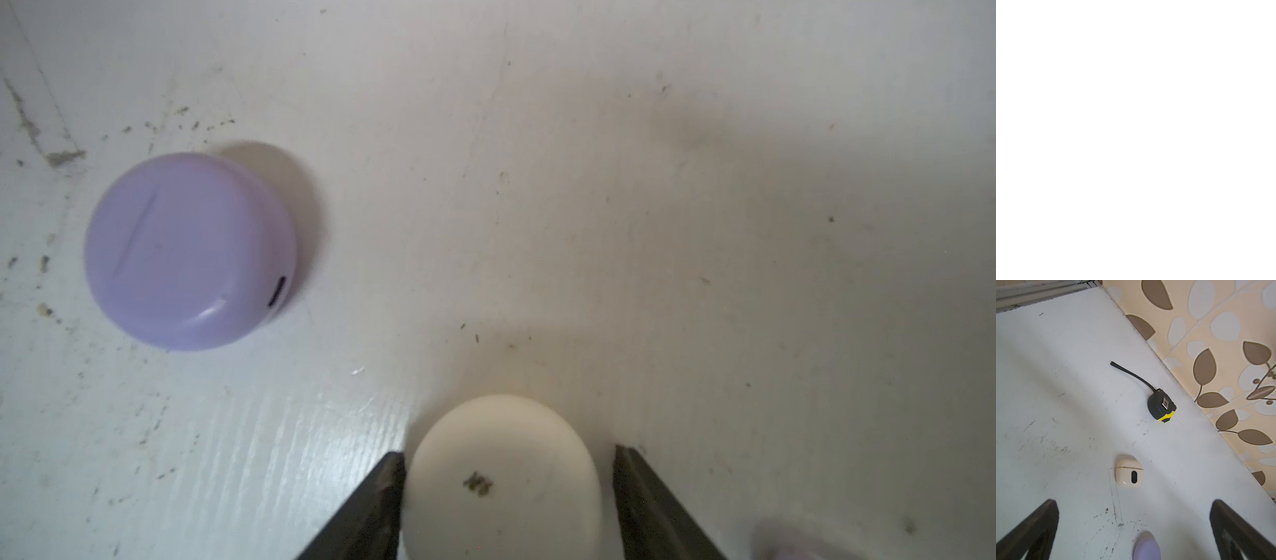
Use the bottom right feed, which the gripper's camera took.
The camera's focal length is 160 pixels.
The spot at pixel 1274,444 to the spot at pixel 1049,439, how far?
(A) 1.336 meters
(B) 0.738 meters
(B)
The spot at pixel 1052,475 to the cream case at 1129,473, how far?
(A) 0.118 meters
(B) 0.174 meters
(A)
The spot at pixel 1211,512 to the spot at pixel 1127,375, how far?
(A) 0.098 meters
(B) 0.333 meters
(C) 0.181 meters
(B)
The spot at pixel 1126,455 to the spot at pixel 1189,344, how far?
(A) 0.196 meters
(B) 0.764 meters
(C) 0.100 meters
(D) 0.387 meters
(D)
